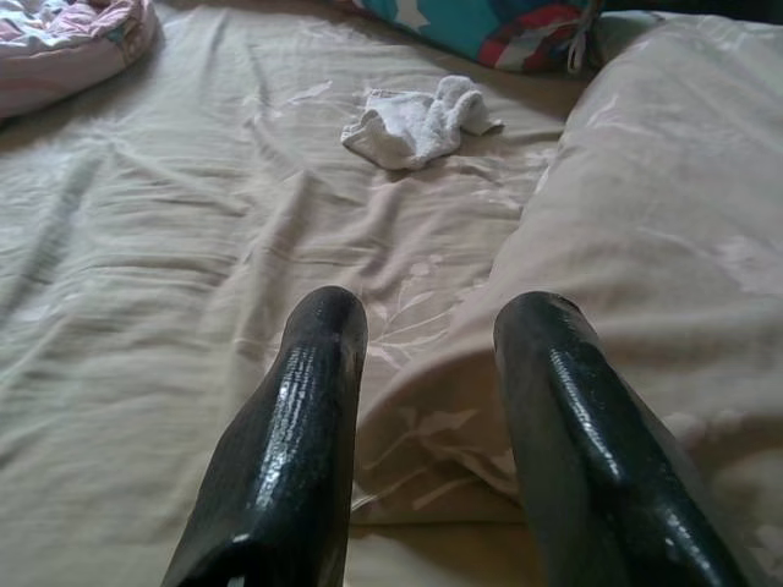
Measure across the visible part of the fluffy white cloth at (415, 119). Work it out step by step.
Physical size ≈ 14.2 cm
Opposite edges: (353, 151), (476, 89)
Size in pixels = sqrt((476 - 353)^2 + (151 - 89)^2) = 138 px
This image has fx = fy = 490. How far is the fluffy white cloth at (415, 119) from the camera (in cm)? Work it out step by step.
Depth = focal length * physical size / size in pixels = 490 * 14.2 / 138 = 50.4 cm
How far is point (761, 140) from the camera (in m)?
0.322
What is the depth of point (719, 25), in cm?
46.7
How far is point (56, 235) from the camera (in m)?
0.382
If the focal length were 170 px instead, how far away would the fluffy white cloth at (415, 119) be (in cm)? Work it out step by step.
Depth = focal length * physical size / size in pixels = 170 * 14.2 / 138 = 17.5 cm
